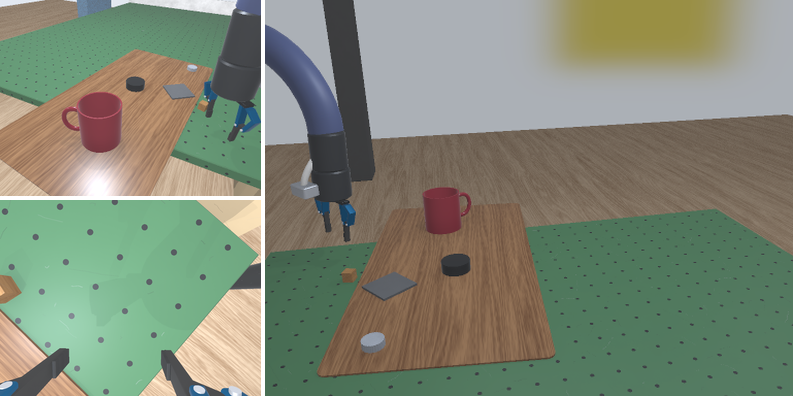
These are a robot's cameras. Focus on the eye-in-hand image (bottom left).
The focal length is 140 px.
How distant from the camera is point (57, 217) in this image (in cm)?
15.0

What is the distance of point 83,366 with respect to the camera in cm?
15.6

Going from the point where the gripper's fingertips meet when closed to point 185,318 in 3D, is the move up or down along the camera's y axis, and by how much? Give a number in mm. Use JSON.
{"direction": "up", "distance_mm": 21}

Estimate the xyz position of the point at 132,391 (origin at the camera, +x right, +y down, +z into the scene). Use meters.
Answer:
(0.002, 0.103, 0.157)

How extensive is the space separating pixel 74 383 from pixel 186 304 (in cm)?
14.8

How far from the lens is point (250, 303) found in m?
0.796

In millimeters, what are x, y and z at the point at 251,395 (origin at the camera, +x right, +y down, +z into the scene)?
(692, 557, 815)

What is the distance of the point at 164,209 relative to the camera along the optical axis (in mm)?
150

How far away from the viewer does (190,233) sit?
0.497 feet

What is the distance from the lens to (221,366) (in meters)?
0.808

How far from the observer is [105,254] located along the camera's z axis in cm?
15.2

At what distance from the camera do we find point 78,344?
155mm

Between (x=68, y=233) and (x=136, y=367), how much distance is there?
0.161 metres

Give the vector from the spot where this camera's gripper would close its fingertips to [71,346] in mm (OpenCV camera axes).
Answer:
(-52, 9, 48)

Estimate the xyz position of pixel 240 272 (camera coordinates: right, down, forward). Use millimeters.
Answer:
(117, -27, 153)

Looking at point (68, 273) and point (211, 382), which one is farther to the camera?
point (211, 382)

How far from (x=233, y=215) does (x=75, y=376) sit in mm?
340

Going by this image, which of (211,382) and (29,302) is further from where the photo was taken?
(211,382)

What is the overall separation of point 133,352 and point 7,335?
0.135 meters

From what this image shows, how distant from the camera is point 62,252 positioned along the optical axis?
151 millimetres

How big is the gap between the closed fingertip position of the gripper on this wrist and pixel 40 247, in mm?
135

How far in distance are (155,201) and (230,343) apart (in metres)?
0.918

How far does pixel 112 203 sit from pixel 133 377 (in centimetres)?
18.8

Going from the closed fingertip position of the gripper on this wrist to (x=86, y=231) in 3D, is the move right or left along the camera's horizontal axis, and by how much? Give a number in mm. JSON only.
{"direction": "left", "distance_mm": 35}

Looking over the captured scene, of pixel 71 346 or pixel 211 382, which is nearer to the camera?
pixel 71 346
